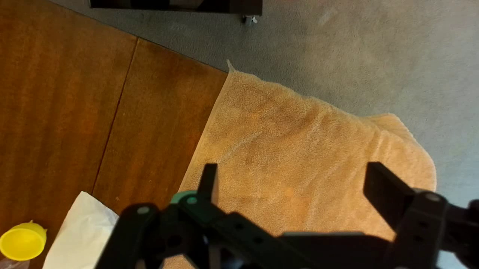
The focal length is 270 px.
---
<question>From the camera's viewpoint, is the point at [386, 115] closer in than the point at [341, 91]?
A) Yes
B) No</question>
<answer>A</answer>
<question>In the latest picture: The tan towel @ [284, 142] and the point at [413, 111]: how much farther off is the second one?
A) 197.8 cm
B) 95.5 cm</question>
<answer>B</answer>
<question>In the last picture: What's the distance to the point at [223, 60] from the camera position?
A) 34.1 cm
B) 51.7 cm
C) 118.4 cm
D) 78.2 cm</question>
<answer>C</answer>
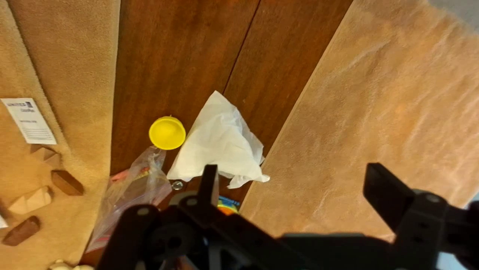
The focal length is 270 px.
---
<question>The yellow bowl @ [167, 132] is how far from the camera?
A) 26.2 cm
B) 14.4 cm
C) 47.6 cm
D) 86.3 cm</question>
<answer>C</answer>
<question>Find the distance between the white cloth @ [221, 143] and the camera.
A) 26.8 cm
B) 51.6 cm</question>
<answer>B</answer>
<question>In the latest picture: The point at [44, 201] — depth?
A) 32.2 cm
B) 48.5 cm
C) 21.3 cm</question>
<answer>B</answer>
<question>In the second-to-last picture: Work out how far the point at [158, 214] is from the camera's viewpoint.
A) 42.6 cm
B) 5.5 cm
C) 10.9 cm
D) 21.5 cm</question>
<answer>C</answer>
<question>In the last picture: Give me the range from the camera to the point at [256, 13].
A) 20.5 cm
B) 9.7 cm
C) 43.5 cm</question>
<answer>C</answer>
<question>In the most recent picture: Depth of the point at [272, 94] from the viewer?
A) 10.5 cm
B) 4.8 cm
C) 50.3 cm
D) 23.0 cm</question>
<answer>C</answer>
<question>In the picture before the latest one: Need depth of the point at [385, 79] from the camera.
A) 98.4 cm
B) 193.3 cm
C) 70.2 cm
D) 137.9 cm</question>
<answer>D</answer>
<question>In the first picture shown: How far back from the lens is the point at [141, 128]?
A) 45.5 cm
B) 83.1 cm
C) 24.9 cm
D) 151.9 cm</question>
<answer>A</answer>
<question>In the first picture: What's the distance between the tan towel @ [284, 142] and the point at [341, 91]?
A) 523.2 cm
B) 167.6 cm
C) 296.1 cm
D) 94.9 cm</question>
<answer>D</answer>
